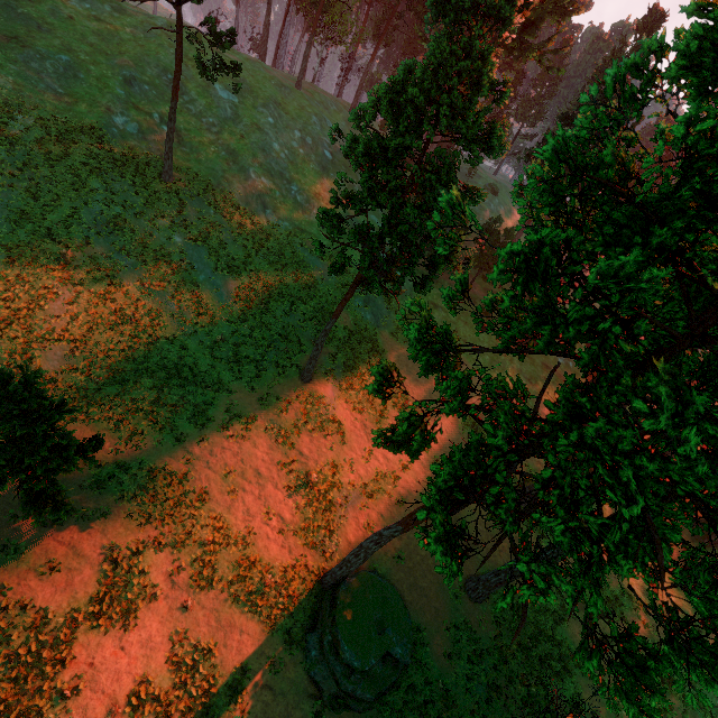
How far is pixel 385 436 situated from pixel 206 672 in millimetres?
14467

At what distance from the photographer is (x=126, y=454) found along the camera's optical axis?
1978cm

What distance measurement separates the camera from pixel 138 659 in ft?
47.8

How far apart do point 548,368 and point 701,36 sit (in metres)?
44.9

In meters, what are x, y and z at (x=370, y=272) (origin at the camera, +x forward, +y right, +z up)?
(16.83, 0.55, 4.08)

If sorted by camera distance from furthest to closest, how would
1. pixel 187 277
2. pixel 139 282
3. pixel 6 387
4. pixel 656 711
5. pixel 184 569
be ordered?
pixel 187 277 → pixel 139 282 → pixel 184 569 → pixel 6 387 → pixel 656 711

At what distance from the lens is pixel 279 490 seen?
21.9 meters

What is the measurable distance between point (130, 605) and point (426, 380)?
26477mm

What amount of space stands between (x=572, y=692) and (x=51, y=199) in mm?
44917

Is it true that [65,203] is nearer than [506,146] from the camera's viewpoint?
No

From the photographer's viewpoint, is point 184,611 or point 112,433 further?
point 112,433

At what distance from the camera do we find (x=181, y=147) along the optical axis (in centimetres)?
3372

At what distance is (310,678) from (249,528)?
7.30 meters

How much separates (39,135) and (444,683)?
142ft

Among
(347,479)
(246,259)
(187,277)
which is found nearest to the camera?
(347,479)

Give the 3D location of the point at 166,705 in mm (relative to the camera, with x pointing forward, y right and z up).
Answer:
(13938, -7470, -13437)

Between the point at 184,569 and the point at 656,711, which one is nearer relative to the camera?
the point at 656,711

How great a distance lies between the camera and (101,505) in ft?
57.8

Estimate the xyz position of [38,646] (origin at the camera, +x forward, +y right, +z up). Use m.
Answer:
(13.33, -11.89, -10.68)

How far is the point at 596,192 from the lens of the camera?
5.96 meters

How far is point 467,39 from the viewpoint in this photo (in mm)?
13047

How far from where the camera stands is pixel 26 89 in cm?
2677

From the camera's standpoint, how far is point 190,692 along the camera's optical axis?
48.0 feet
